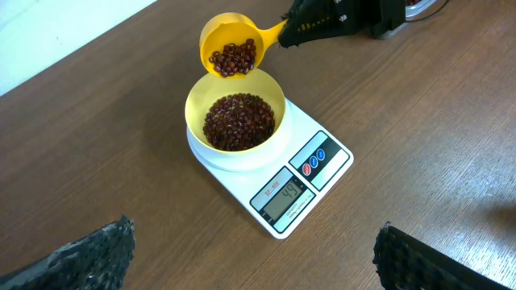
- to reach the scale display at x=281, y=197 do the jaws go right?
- yep
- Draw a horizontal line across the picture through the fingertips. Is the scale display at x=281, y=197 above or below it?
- above
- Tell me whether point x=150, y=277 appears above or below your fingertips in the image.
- below
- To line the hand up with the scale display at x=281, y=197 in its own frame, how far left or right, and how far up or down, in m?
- 0.030 m to the right; 0.132 m down
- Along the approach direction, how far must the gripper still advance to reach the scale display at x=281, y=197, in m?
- 0.197 m
